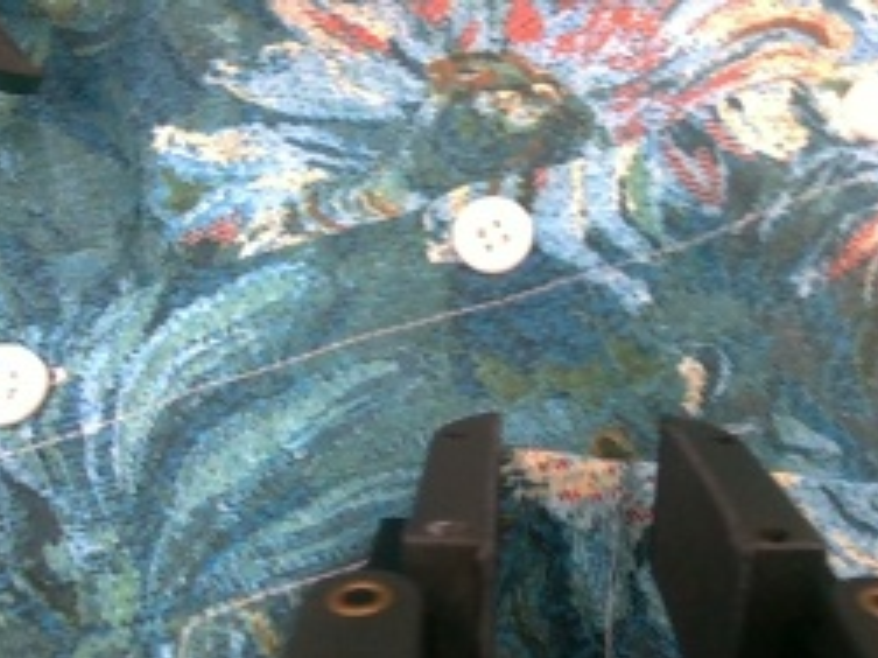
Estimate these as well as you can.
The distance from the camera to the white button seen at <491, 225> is 125 mm.
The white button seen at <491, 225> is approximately 13 mm in width.
